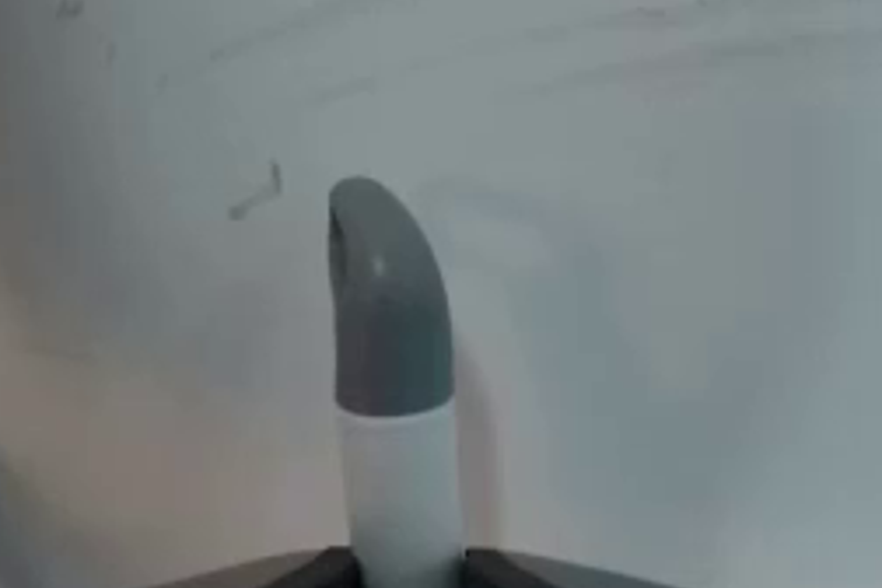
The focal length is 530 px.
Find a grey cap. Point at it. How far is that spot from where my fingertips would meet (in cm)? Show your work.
Where the fingertips would meet: at (370, 530), depth ≈ 10.7 cm
Grey cap: at (393, 330), depth ≈ 9.1 cm
Forward = object depth - fingertip depth = 9.1 - 10.7 = -1.6 cm
Right of the fingertips ≈ 0.5 cm
Down from the fingertips ≈ -4.5 cm
Total distance = √(forward² + right² + down²) = √((-1.6)² + 0.5² + (-4.5)²) = 4.8 cm
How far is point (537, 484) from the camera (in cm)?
13.9
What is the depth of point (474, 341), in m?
0.128
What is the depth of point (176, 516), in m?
0.199
